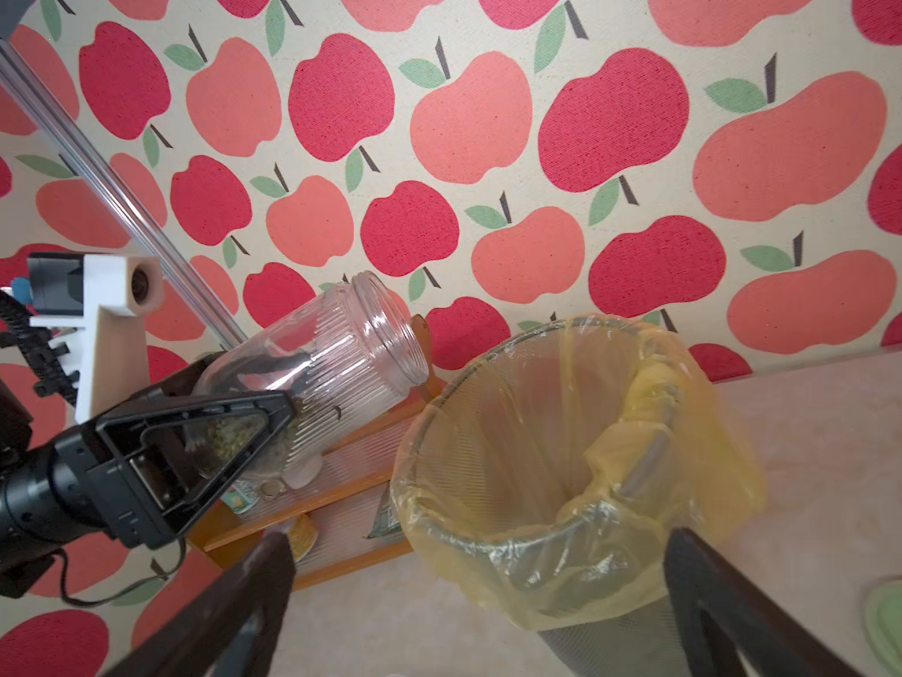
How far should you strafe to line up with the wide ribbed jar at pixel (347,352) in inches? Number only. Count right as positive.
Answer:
-3
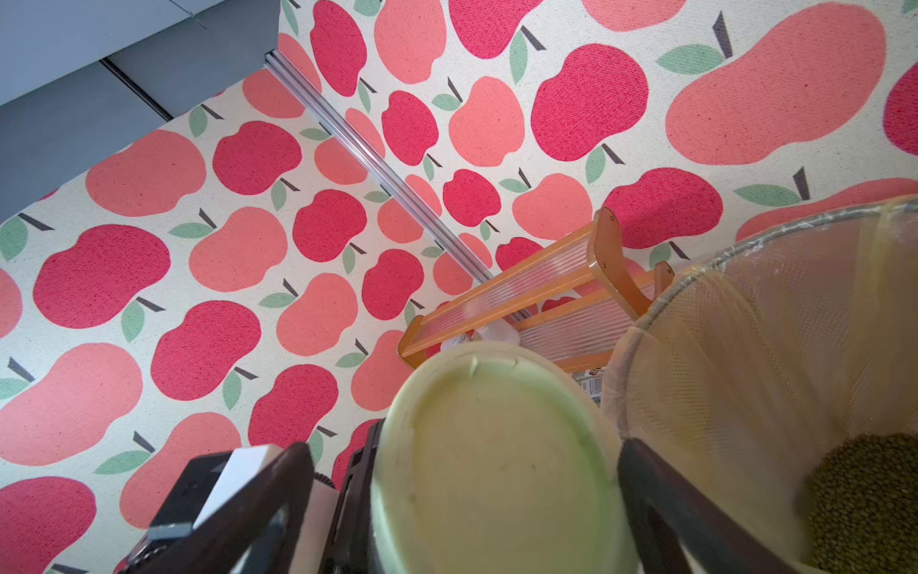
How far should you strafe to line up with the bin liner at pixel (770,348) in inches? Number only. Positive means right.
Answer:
+11
